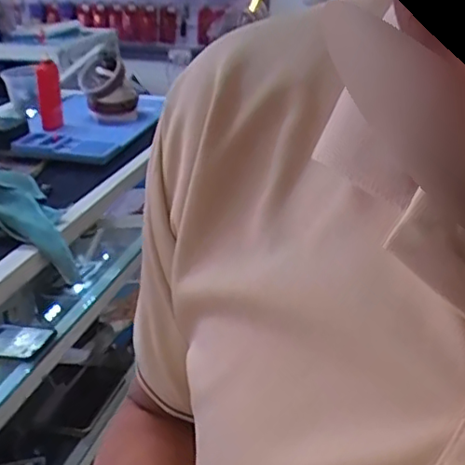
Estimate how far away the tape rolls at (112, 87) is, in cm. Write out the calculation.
Endpoints: (96, 55), (127, 121)
Real size ≈ 13.2 cm
Apparent size = √((127 - 96)² + (121 - 55)²) = 73 px
Focal length ≈ 590 px
Distance = focal length × real size / apparent size = 590 × 13.2 / 73 = 106.7 cm
